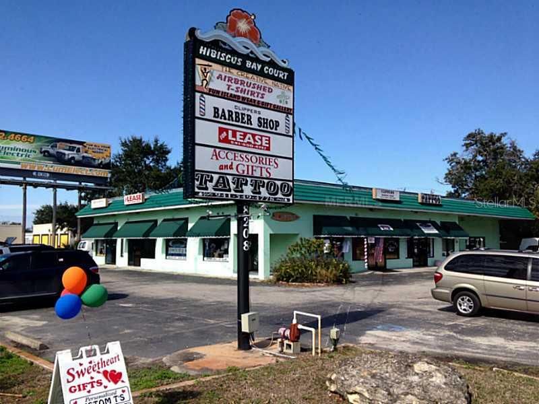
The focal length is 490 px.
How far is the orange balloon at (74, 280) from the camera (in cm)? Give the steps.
Edge pixels: (74, 266), (74, 294)
Real size ≈ 31.5 cm
Size in pixels = 294 − 266 = 28 px
Depth = focal length × real size / size in pixels = 490 × 31.5 / 28 = 551.2 cm
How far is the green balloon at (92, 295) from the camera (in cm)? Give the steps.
Edge pixels: (80, 296), (108, 295)
Real size ≈ 31.7 cm
Size in pixels = √((108 − 80)² + (296 − 295)²) = 28 px
Depth = focal length × real size / size in pixels = 490 × 31.7 / 28 = 554.8 cm
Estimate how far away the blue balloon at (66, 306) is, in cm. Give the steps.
Edge pixels: (54, 306), (81, 306)
Real size ≈ 30.3 cm
Size in pixels = 81 − 54 = 27 px
Depth = focal length × real size / size in pixels = 490 × 30.3 / 27 = 549.9 cm
